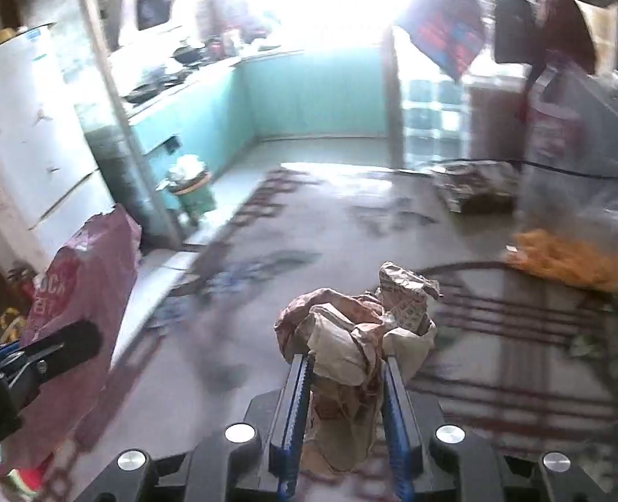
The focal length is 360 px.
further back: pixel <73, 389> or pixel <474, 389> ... pixel <474, 389>
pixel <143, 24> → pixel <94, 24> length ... 1.09 metres
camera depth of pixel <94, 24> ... 1.14 metres
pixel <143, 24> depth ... 2.00 metres
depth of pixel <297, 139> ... 2.82 metres
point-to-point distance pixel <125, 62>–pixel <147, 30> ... 0.29 metres
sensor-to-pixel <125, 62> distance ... 2.07 metres
